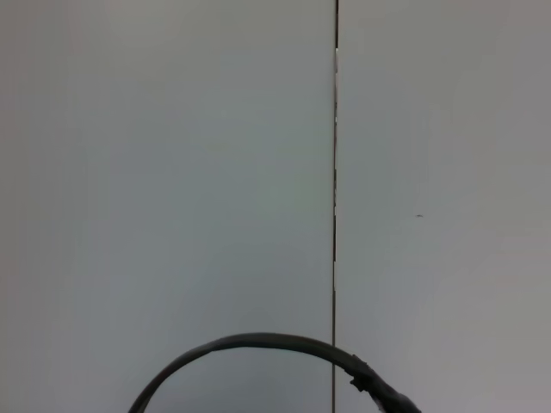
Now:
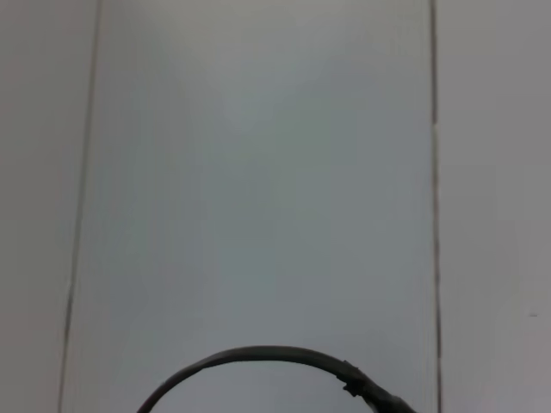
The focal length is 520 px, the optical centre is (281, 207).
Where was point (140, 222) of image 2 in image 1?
[25, 134]
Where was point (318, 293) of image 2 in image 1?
[226, 204]
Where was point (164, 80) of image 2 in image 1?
out of view
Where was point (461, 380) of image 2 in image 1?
[362, 278]
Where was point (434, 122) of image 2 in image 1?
[340, 27]
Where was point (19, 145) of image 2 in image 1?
out of view
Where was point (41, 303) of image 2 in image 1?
out of view
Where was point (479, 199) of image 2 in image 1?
[382, 105]
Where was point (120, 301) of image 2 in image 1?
[7, 221]
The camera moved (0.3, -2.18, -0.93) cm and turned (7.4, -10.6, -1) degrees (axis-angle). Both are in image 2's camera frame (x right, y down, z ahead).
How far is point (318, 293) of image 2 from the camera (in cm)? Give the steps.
Same point in image 1: (226, 204)
Lens distortion: small
Corrected for the turn = (226, 204) rotated by (-7.4, 10.6, 1) degrees = (322, 271)
Disparity in y = 271 − 293 = -22 px
Pixels from centre = 271 − 207 = 64 px
Depth = (focal length × move down − pixels from centre × move ahead) / disparity = (520 × (-2.18) − 64 × (-0.93)) / (-22) = (-1133.6 − (-59.52)) / (-22) = -1074.08 / (-22) = 48.8 cm
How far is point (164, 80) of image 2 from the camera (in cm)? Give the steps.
Same point in image 1: out of view, so can't triangulate
Estimated depth ≈ 58.4 cm
